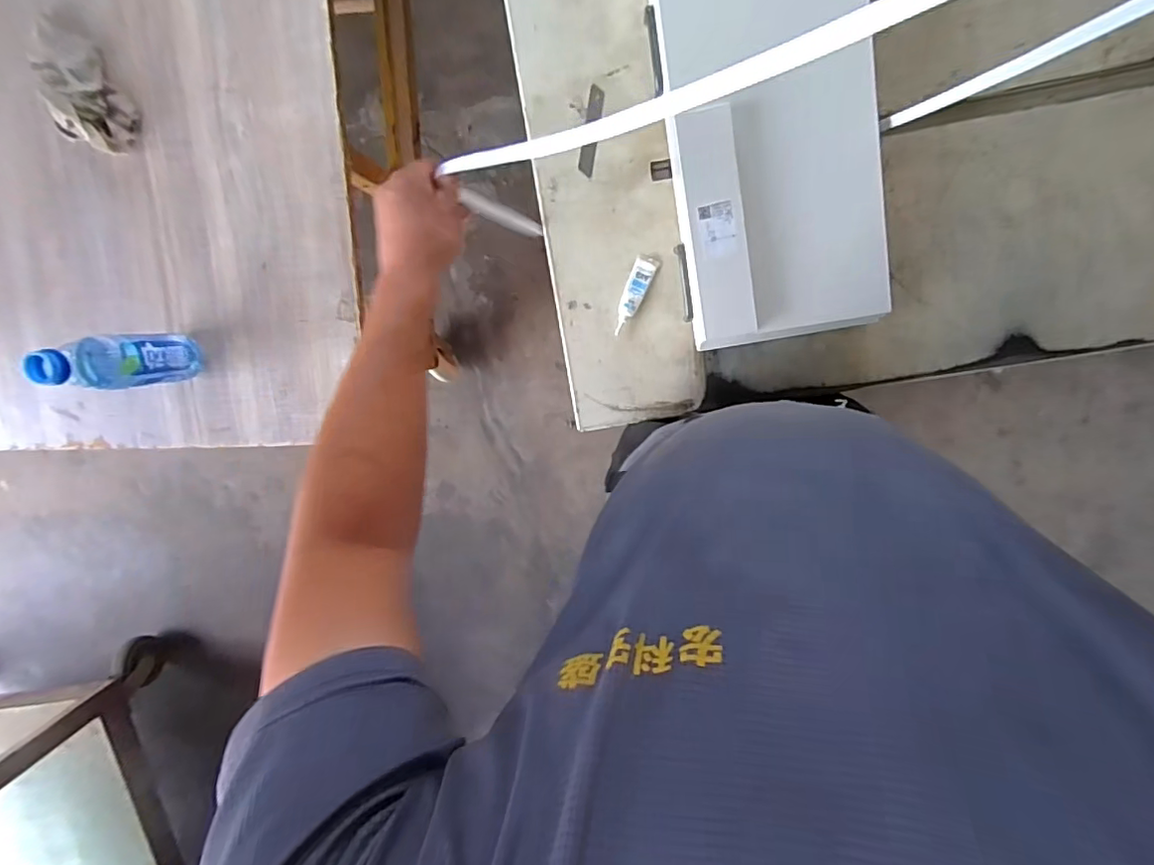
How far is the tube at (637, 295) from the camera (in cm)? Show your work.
Endpoints: (655, 255), (615, 335)
Actual size ≈ 11.3 cm
Size in pixels = sqrt((655 - 615)^2 + (335 - 255)^2) = 89 px
Focal length ≈ 560 px
Depth = focal length * actual size / size in pixels = 560 * 11.3 / 89 = 71.1 cm
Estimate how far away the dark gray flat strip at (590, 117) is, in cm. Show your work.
Endpoints: (597, 85), (584, 176)
Actual size ≈ 11.3 cm
Size in pixels = sqrt((597 - 584)^2 + (176 - 85)^2) = 92 px
Depth = focal length * actual size / size in pixels = 560 * 11.3 / 92 = 68.8 cm
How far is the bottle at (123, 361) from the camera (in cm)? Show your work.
Endpoints: (21, 365), (202, 360)
Actual size ≈ 22.7 cm
Size in pixels = sqrt((202 - 21)^2 + (365 - 360)^2) = 181 px
Depth = focal length * actual size / size in pixels = 560 * 22.7 / 181 = 70.2 cm
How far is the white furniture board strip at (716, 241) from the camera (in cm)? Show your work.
Endpoints: (699, 109), (728, 344)
Actual size ≈ 25.7 cm
Size in pixels = sqrt((728 - 699)^2 + (344 - 109)^2) = 237 px
Depth = focal length * actual size / size in pixels = 560 * 25.7 / 237 = 60.7 cm
